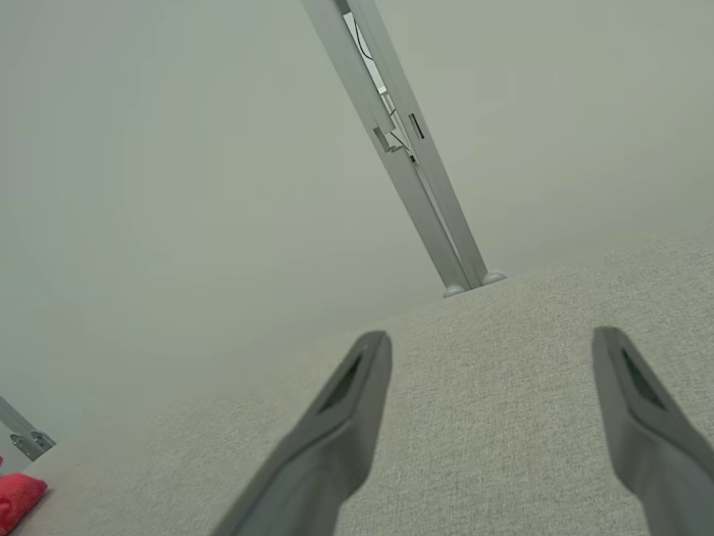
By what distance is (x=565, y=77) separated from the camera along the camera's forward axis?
61.5 centimetres

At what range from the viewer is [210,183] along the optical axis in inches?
32.48

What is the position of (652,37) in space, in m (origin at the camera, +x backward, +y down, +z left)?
(-0.566, -0.283, -0.354)

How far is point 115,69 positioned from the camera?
2.572 feet

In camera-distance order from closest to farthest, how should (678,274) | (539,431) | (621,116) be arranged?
(539,431), (678,274), (621,116)

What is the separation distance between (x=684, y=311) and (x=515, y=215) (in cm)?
44.1

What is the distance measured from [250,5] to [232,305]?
0.462 m

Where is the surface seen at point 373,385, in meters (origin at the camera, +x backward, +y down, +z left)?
(-0.096, 0.022, -0.003)

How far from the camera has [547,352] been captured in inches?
12.62

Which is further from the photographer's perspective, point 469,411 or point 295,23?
point 295,23

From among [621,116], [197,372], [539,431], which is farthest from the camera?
[197,372]

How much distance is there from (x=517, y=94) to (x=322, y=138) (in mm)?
275

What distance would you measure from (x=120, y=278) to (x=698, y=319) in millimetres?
907

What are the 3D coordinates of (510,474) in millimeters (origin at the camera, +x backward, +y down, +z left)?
(-253, 110, -81)

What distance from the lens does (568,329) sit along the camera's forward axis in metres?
0.332

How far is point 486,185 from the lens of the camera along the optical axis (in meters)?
0.707

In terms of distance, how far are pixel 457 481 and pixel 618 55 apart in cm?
56.5

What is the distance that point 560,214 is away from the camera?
694 millimetres

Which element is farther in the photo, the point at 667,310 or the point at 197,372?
the point at 197,372

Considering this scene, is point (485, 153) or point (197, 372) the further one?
point (197, 372)

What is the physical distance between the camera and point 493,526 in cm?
23.2

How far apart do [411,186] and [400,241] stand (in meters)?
0.090

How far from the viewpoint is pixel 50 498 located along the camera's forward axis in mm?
531
